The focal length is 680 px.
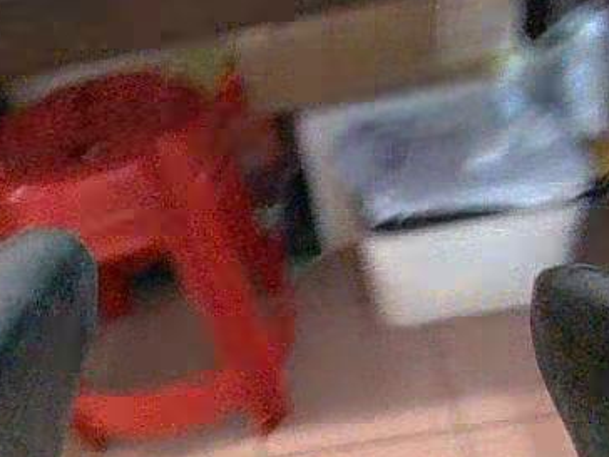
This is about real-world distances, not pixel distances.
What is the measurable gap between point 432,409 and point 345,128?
1.472 ft

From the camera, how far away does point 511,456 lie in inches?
35.91

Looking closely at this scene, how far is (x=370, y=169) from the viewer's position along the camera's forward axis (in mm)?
989

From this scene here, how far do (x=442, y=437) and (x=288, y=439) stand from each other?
217 millimetres

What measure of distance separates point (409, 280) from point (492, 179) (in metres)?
0.193

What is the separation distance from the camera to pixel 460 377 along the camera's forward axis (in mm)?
1014

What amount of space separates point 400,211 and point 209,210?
26.5 cm

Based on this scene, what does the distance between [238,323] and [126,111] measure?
0.305m

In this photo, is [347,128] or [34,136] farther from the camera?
[347,128]

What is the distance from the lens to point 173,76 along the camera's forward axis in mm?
890

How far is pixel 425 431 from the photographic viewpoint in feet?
3.136

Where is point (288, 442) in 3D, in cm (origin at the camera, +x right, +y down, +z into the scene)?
(-2.3, 30.9, 97.4)

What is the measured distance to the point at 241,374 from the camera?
35.54 inches

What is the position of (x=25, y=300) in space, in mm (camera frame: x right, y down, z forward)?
(-31, 8, 75)

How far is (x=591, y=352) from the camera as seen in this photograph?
8.7 centimetres

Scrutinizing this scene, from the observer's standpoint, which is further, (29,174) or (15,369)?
(29,174)

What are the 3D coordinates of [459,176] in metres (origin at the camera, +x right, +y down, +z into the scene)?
(0.211, -0.071, 0.942)

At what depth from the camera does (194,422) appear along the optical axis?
936 millimetres

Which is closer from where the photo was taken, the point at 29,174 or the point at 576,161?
the point at 29,174

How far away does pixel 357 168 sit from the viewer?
3.266 feet

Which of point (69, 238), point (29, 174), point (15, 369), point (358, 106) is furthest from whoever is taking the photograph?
point (358, 106)

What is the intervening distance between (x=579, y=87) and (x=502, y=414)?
1.591 feet

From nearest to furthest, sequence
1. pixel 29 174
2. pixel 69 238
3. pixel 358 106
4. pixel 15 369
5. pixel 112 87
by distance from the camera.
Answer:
pixel 15 369 → pixel 69 238 → pixel 29 174 → pixel 112 87 → pixel 358 106
